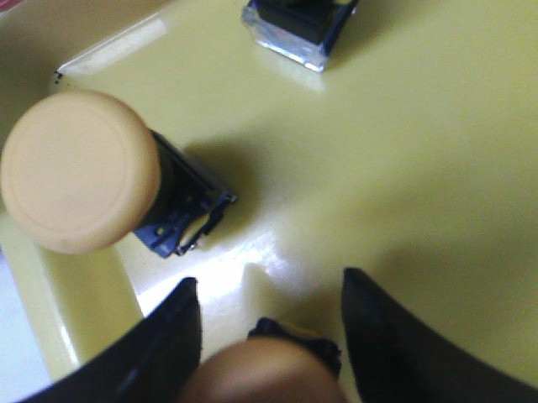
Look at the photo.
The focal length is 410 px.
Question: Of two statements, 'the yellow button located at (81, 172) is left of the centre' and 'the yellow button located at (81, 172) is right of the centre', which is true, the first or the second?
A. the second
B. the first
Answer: B.

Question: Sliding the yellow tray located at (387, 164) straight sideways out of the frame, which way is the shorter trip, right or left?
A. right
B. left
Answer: A.

